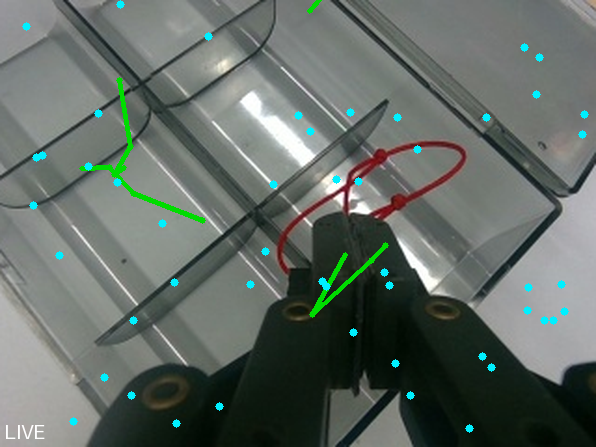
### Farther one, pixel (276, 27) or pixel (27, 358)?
Pixel (276, 27)

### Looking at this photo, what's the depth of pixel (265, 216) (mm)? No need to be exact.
About 137 millimeters

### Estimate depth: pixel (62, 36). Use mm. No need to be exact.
About 166 millimeters

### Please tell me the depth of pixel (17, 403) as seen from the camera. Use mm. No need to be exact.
About 131 millimeters

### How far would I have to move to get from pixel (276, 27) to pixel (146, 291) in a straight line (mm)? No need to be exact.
About 119 millimeters

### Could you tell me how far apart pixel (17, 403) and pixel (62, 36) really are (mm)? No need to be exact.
About 138 millimeters

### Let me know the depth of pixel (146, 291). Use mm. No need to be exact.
About 141 millimeters

